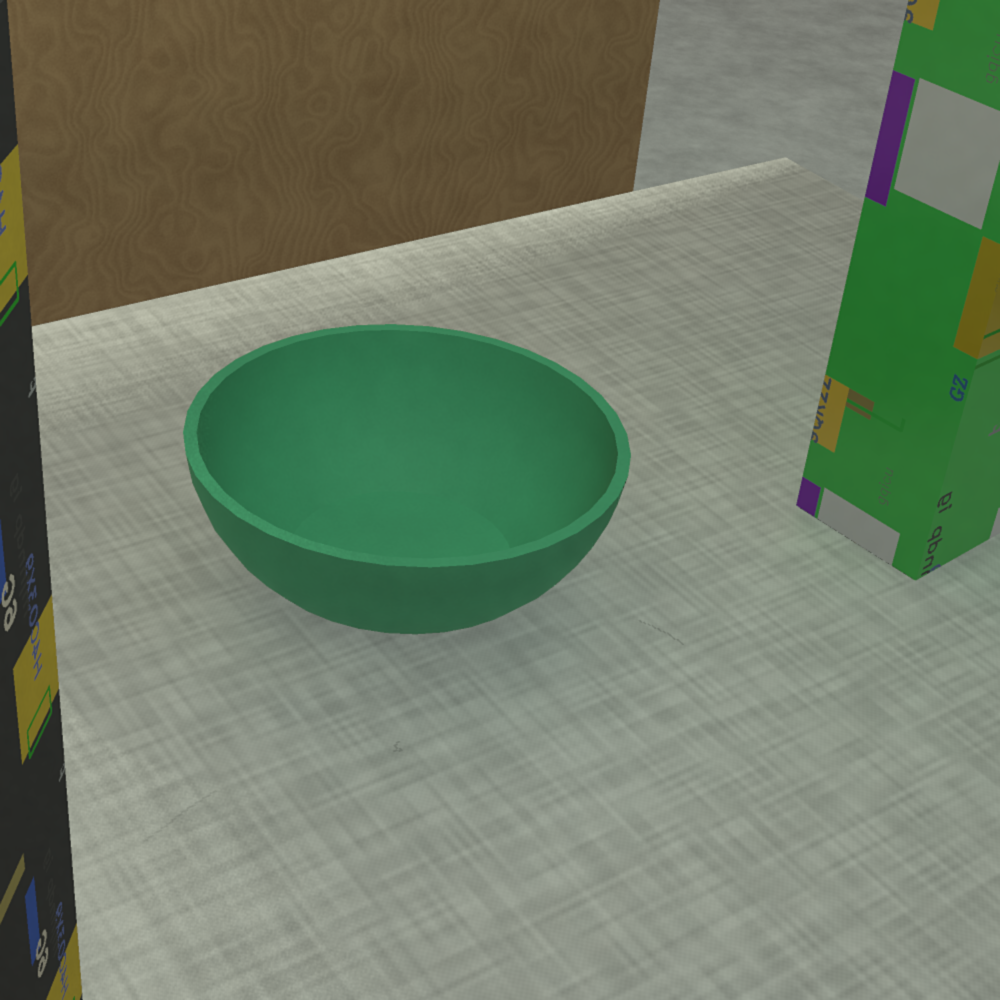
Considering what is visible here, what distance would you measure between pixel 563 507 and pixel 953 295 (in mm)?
103

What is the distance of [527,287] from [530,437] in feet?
0.403

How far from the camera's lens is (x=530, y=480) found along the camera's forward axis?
42.9 cm

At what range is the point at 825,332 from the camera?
0.536 meters

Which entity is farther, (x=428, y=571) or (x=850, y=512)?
(x=850, y=512)

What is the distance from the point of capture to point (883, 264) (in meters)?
0.407

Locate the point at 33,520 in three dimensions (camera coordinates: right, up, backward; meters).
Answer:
(-0.060, -0.003, -0.225)

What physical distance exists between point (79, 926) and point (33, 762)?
3.62 inches

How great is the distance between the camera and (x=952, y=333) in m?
0.398

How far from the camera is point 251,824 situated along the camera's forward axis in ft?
1.130

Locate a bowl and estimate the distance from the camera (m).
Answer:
(405, 473), 0.439 m

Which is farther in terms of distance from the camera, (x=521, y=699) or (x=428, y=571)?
(x=521, y=699)

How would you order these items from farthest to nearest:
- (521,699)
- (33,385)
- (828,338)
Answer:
(828,338)
(521,699)
(33,385)

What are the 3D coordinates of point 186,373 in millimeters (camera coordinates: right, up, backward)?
(-87, 35, -484)

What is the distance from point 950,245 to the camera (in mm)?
391

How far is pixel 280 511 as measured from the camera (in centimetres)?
42.0

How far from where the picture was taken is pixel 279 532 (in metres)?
0.360
